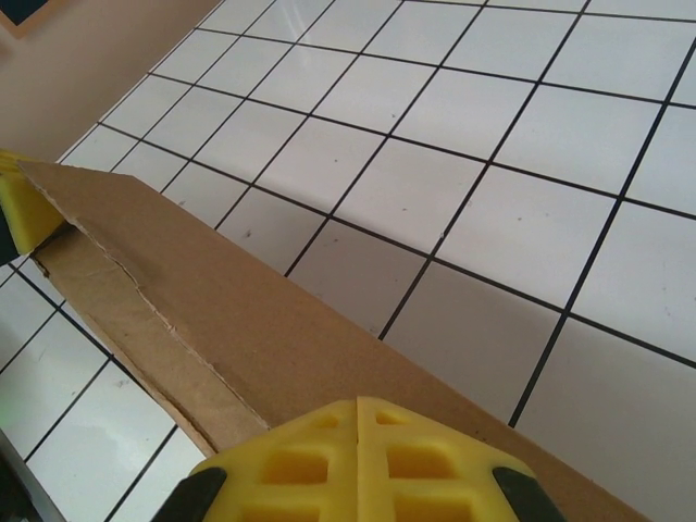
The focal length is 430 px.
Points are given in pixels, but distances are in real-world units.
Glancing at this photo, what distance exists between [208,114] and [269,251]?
9.15 inches

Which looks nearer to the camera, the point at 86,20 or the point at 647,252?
the point at 647,252

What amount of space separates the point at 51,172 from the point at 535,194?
1.009 ft

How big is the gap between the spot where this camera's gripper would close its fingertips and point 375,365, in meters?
0.033

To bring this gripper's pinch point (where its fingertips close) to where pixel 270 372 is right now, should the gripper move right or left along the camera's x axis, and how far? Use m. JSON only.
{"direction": "left", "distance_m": 0.023}

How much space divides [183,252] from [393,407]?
0.106 metres

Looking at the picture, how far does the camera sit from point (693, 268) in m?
0.268

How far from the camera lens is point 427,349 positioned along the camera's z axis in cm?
29.2

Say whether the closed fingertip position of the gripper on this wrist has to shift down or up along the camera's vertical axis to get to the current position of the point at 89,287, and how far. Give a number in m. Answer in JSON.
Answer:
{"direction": "up", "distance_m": 0.025}

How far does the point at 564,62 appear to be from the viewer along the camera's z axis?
0.386 meters

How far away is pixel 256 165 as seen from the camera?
1.429 ft

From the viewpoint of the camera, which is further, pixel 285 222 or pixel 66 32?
pixel 66 32

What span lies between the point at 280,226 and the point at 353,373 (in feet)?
0.914

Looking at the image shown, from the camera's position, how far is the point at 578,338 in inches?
10.54

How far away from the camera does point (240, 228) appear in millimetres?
399

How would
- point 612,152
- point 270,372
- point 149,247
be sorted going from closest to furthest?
point 270,372
point 149,247
point 612,152

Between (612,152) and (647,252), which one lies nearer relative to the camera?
(647,252)

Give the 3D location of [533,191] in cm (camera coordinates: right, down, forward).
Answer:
(14.3, -5.7, 32.9)

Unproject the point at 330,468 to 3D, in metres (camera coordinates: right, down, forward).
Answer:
(-0.003, 0.031, 0.065)

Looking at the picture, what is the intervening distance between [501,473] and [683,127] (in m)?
0.370

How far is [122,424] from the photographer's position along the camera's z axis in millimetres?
330

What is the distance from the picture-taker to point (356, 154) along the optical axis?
403 mm

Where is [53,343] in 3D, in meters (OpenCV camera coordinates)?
(-0.272, 0.072, 0.393)

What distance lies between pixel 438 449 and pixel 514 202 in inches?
11.56

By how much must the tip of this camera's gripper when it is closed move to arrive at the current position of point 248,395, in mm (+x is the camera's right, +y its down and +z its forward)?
(-28, -1, 18)

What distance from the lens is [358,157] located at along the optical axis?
40.1 centimetres

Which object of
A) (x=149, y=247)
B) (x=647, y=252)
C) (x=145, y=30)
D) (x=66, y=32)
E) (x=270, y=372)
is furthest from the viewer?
(x=145, y=30)
